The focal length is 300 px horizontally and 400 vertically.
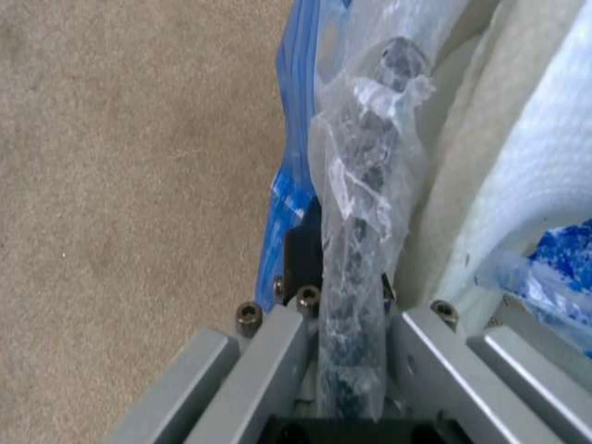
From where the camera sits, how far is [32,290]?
34.0 cm

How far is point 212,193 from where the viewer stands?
36.1cm

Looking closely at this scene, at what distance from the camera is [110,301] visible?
0.341 metres

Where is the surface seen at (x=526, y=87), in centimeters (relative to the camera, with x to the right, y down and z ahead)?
(6.3, -2.8, 8.1)

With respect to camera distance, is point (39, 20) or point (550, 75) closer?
point (550, 75)

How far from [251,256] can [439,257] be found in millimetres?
269

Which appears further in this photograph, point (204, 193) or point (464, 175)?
point (204, 193)

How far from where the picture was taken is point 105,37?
1.244 ft

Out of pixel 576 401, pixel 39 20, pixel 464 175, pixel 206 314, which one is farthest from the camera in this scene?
pixel 39 20

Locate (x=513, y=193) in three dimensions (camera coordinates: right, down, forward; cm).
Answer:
(7.4, -0.8, 10.0)

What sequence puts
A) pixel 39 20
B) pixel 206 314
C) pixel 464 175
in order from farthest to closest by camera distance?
pixel 39 20 → pixel 206 314 → pixel 464 175

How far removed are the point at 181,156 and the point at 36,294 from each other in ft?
0.662

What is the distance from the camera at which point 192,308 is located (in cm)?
34.4

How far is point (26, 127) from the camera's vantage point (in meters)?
0.364

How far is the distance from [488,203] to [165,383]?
103 mm

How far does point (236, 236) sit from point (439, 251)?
0.909 feet

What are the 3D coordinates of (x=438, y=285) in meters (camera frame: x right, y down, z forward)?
(0.053, 0.017, 0.111)

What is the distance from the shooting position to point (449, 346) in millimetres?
79

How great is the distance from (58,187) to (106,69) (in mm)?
124

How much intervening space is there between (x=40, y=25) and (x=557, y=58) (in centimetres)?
52.1

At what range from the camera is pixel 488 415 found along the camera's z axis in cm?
6.2

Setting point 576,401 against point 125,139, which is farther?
point 125,139

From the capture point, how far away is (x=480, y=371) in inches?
2.80
